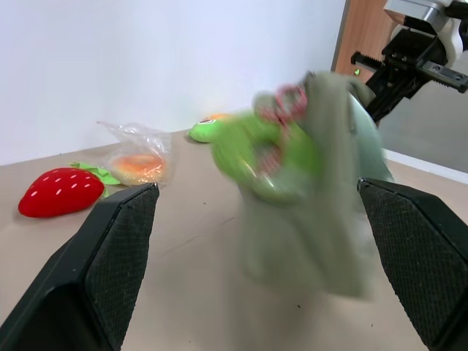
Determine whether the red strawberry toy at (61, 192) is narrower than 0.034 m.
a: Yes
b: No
b
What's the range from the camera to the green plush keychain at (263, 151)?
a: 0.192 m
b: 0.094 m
a
